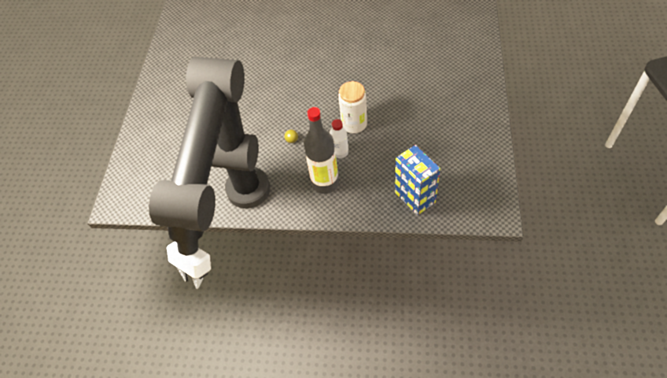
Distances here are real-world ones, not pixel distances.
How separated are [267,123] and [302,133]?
0.381 ft

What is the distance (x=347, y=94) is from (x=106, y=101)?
5.375 ft

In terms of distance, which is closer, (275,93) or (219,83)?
(219,83)

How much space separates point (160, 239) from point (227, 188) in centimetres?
86.8

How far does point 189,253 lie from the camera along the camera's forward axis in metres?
1.18

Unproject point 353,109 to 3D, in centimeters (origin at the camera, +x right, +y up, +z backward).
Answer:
(5.6, 21.9, -156.9)

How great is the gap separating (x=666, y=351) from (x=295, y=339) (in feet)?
4.13

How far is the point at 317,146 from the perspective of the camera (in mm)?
1389

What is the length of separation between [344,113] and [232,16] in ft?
2.19

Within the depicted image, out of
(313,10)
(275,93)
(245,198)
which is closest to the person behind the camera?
(245,198)

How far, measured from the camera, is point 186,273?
125.0 centimetres

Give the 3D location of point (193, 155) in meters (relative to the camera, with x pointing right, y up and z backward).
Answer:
(-0.284, 0.068, -1.146)

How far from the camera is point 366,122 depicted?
166.5 centimetres

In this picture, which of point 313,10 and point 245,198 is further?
point 313,10

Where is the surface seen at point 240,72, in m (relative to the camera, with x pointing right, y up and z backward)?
(-0.208, 0.259, -1.265)

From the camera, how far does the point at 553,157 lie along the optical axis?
235.0 cm

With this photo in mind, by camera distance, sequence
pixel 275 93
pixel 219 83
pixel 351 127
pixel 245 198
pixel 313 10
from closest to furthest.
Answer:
pixel 219 83 < pixel 245 198 < pixel 351 127 < pixel 275 93 < pixel 313 10

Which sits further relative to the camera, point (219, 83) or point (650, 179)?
point (650, 179)

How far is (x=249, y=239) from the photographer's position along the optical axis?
7.394 feet

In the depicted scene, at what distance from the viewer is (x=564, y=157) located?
234.6 centimetres

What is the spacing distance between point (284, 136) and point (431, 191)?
48.6 centimetres

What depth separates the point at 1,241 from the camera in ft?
7.68

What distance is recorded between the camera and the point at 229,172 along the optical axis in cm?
145.9
